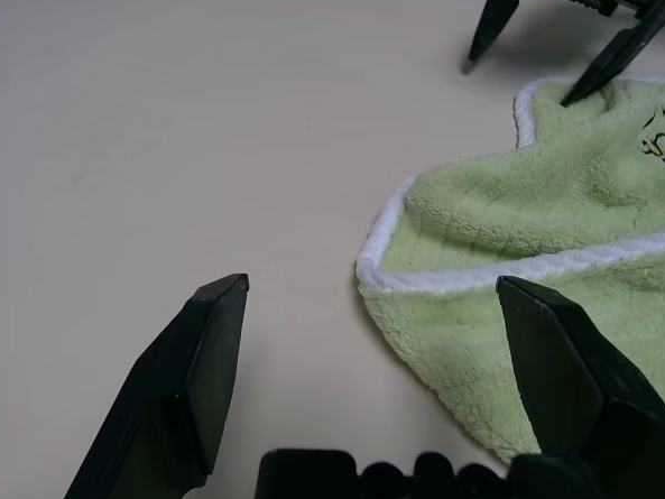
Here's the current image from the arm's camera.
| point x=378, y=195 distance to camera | 10 in |
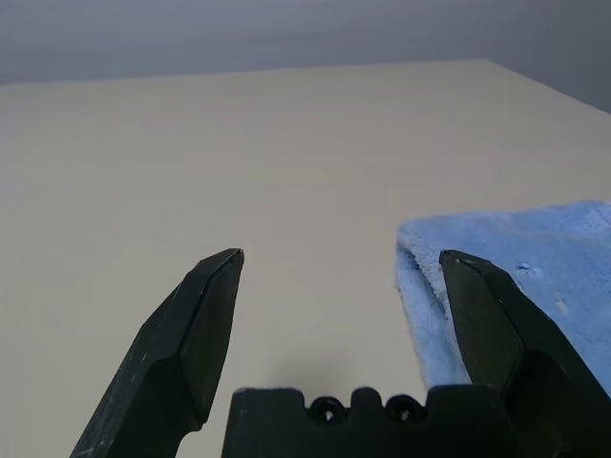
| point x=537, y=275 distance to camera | 6 in |
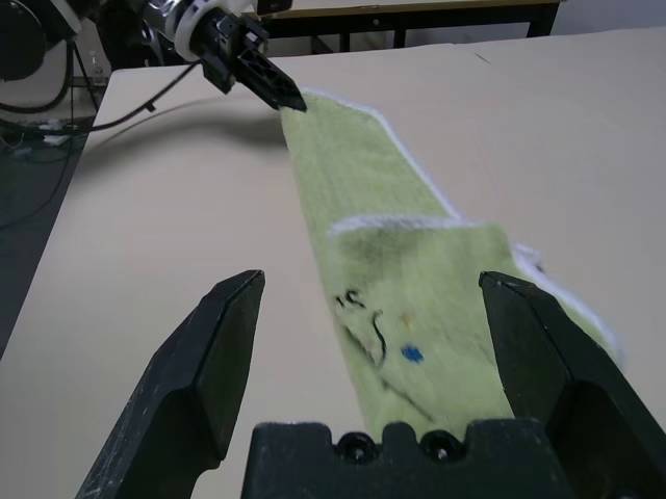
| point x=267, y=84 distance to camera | 16 in |
